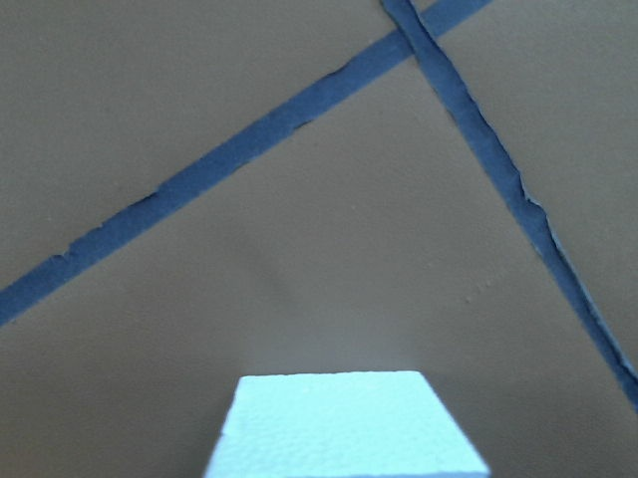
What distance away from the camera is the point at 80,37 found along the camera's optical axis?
5.75 inches

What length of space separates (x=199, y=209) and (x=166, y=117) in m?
0.031

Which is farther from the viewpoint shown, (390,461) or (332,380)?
(332,380)

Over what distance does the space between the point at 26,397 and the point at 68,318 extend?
0.099 feet

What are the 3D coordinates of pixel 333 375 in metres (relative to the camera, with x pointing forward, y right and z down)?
(0.152, 0.005, 0.044)

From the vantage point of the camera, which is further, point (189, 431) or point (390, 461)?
point (189, 431)

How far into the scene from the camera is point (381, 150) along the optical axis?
0.492 ft

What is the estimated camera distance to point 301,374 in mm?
153

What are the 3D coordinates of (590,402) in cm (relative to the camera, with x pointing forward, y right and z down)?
(15.7, 9.2, 5.5)

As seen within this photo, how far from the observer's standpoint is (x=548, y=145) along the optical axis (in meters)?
0.151

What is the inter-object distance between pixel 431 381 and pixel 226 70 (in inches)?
4.79

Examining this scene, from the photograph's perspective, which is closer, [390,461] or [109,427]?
[390,461]

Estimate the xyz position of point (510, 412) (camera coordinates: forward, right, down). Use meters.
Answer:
(0.156, 0.064, 0.058)

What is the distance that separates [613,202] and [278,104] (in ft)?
0.377

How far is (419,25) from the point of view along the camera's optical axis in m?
0.148

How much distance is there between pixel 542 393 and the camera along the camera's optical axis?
6.14 inches

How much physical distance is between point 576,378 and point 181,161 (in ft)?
0.491

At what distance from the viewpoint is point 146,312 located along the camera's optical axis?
15.1cm

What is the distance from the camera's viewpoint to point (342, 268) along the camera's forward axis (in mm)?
152

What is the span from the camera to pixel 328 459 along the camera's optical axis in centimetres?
10.0

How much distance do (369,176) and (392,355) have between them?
0.059 metres
